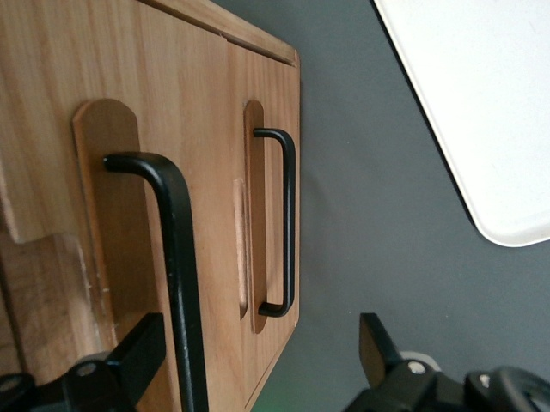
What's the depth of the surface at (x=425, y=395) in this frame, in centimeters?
8.4 centimeters.
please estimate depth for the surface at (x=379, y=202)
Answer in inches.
14.9 inches.
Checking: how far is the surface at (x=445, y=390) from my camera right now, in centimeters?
9.2 centimeters.
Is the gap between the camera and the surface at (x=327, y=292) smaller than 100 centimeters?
Yep.
